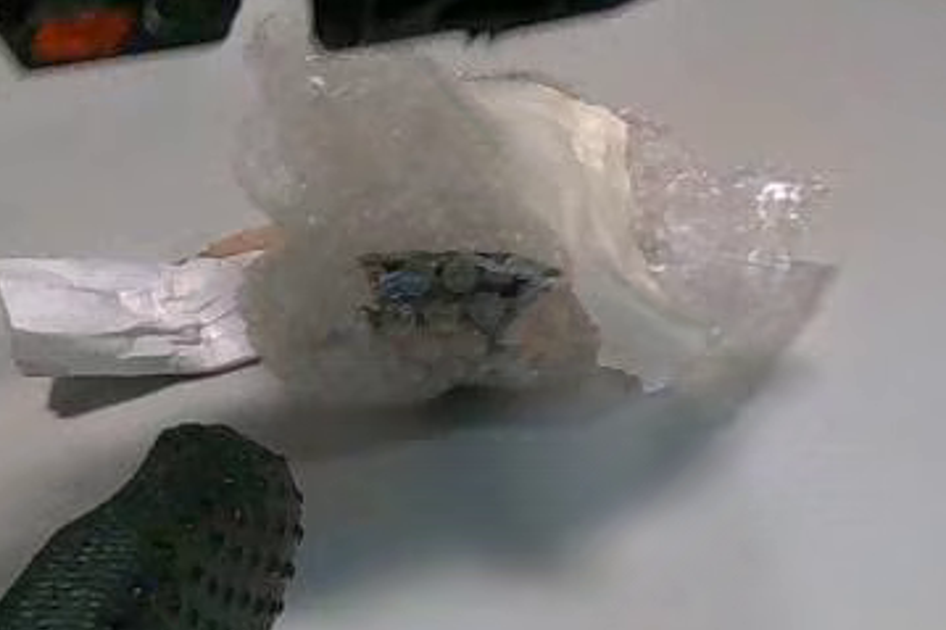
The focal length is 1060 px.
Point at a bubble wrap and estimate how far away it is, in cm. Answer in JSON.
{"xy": [407, 175], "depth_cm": 19.7}
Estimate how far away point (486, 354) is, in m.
0.207
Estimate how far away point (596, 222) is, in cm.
20.4
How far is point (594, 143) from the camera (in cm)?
20.9
